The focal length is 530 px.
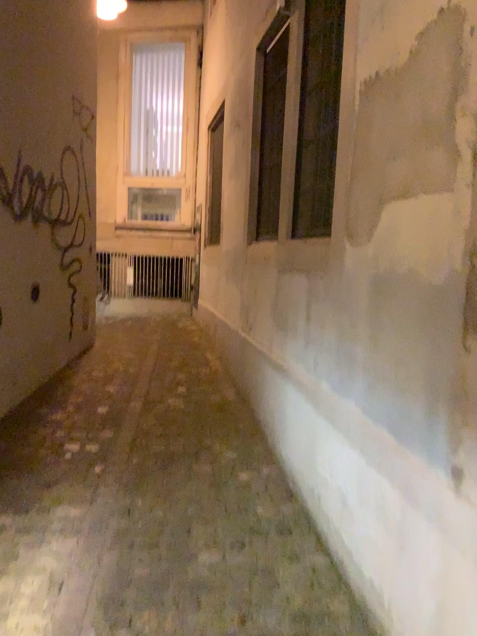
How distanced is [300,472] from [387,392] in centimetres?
91

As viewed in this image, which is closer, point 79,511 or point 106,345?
point 79,511

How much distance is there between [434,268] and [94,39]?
4.68 metres

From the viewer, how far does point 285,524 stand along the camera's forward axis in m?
2.15

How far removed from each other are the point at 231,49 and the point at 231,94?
53 centimetres

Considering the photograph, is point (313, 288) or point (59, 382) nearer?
point (313, 288)

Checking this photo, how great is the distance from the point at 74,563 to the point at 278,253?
175 centimetres

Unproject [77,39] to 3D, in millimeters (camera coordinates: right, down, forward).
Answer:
(-1264, -2136, 4141)

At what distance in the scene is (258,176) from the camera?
11.1ft

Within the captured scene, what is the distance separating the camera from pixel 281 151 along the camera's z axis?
9.37 feet

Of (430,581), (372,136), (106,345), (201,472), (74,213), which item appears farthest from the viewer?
(106,345)

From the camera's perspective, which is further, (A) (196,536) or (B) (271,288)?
(B) (271,288)

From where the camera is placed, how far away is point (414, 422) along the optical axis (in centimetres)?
142

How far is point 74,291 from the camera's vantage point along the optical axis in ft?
14.2

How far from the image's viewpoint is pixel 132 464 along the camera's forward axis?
261 centimetres

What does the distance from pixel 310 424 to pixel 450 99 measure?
1.37 meters

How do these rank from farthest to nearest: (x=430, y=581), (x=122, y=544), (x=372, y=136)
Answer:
1. (x=122, y=544)
2. (x=372, y=136)
3. (x=430, y=581)

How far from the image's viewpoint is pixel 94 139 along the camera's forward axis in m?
4.99

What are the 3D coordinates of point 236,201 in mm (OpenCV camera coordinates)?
(-11, -795, 3809)

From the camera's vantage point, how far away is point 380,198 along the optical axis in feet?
5.43

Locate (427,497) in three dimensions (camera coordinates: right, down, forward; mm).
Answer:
(486, 476, 1347)

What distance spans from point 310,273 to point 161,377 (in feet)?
6.68

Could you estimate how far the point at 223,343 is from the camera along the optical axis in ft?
13.7
